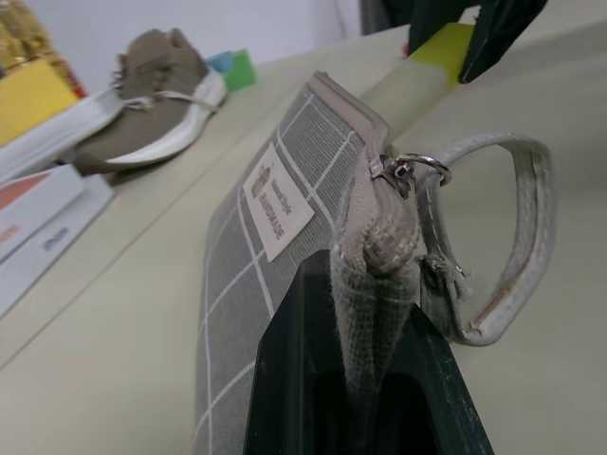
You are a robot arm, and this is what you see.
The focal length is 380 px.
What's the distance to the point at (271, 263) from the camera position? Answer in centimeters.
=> 13.6 cm
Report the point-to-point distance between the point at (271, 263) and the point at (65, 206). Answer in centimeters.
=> 25.1 cm
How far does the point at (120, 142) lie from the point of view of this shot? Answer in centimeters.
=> 36.4 cm
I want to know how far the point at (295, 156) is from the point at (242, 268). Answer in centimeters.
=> 5.1 cm
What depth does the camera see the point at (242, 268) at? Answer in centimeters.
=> 15.5 cm
